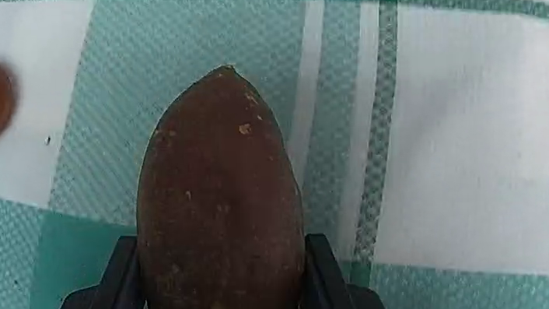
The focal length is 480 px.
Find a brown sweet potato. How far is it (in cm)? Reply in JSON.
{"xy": [222, 254], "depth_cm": 9.4}
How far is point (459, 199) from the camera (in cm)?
11.6
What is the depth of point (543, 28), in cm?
11.9
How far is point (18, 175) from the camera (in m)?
0.153
